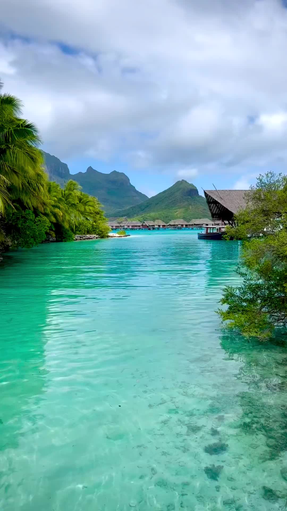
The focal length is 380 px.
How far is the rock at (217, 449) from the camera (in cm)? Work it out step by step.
Opposite edges: (205, 452), (227, 444)
Physical size ≈ 20.1 cm
Apparent size = √((227 - 205)² + (452 - 444)²) = 23 px
Depth = focal length × physical size / apparent size = 380 × 20.1 / 23 = 332.1 cm
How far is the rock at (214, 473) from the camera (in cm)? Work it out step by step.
Opposite edges: (204, 470), (222, 470)
Physical size ≈ 14.4 cm
Apparent size = 222 - 204 = 18 px
Depth = focal length × physical size / apparent size = 380 × 14.4 / 18 = 304.0 cm
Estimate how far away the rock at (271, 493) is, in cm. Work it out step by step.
Opposite edges: (262, 492), (278, 497)
Physical size ≈ 12.3 cm
Apparent size = √((278 - 262)² + (497 - 492)²) = 17 px
Depth = focal length × physical size / apparent size = 380 × 12.3 / 17 = 274.9 cm
